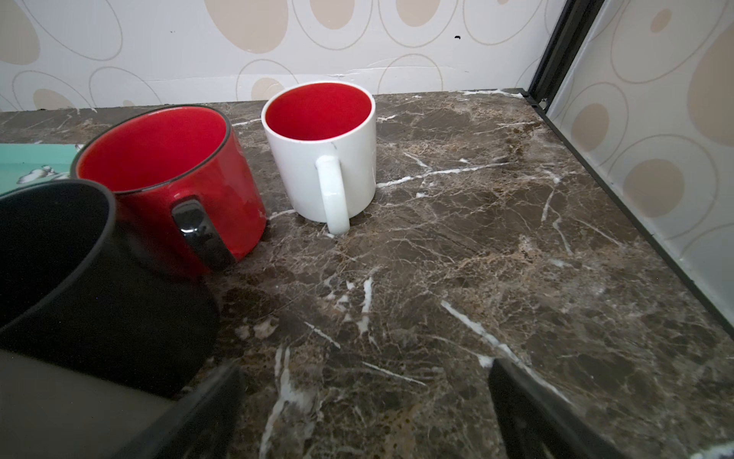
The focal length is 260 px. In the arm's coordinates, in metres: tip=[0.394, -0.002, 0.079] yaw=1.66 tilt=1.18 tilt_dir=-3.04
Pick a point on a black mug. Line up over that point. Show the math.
Black mug: pixel (95, 313)
Where the gripper would land: (368, 406)
Offset right in the picture ~ -0.102 m
Offset up in the picture ~ 0.018 m
Picture right, in the arm's axes = (cos(yaw), sin(yaw)) = (cos(1.66), sin(1.66)) = (-0.089, 0.996)
Picture up, in the arm's axes = (-sin(yaw), cos(yaw)) = (-0.996, -0.089)
Move = offset right * picture right + offset up * picture up = -0.102 * (-0.089, 0.996) + 0.018 * (-0.996, -0.089) = (-0.009, -0.103) m
Target = tip + move = (0.394, -0.002) + (-0.009, -0.103) = (0.385, -0.105) m
Distance to move = sqrt((-0.009)**2 + (-0.103)**2) = 0.103 m
Lined up before moving (within 0.02 m)? 0.103 >= 0.02, so no
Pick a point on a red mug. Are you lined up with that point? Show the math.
Red mug: pixel (169, 161)
Where the gripper would land: (368, 406)
Offset right in the picture ~ -0.148 m
Offset up in the picture ~ 0.141 m
Picture right, in the arm's axes = (cos(yaw), sin(yaw)) = (cos(1.66), sin(1.66)) = (-0.089, 0.996)
Picture up, in the arm's axes = (-sin(yaw), cos(yaw)) = (-0.996, -0.089)
Move = offset right * picture right + offset up * picture up = -0.148 * (-0.089, 0.996) + 0.141 * (-0.996, -0.089) = (-0.127, -0.160) m
Target = tip + move = (0.394, -0.002) + (-0.127, -0.160) = (0.267, -0.162) m
Distance to move = sqrt((-0.127)**2 + (-0.160)**2) = 0.204 m
Lined up (within 0.02 m)? 0.204 >= 0.02, so no
